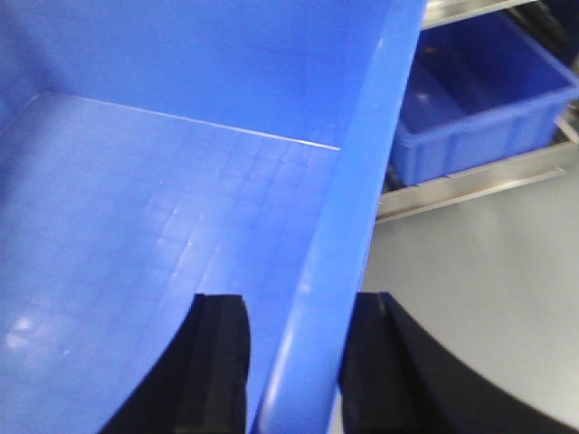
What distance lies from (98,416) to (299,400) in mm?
188

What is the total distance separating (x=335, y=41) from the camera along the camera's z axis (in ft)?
0.910

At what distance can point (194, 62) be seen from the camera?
1.009 feet

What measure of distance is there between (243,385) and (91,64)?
0.311 meters

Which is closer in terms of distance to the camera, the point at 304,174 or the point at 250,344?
the point at 250,344

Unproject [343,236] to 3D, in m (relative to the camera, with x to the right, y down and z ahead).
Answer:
(0.017, 0.010, 0.135)

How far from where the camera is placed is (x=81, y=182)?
1.114ft

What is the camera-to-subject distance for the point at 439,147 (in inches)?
34.28

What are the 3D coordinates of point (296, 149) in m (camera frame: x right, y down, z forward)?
(0.006, -0.041, 0.342)

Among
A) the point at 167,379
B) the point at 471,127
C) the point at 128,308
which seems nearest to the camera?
the point at 167,379

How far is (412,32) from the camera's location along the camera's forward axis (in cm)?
20.6

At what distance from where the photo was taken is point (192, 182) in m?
0.309

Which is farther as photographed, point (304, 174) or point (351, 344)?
point (304, 174)

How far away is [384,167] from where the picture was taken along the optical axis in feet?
0.568

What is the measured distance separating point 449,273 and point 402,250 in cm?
11.3

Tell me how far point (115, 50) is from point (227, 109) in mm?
92

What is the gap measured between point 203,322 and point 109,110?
0.308m

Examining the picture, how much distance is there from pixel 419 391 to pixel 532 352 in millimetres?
1096

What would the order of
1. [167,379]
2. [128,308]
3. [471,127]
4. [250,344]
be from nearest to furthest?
[167,379]
[250,344]
[128,308]
[471,127]

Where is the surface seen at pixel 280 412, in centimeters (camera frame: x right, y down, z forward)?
(-0.2, 5.3, 11.3)

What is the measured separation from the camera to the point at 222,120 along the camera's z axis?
0.329 metres

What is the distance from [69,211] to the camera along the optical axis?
0.327 metres

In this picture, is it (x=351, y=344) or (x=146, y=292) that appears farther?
(x=146, y=292)
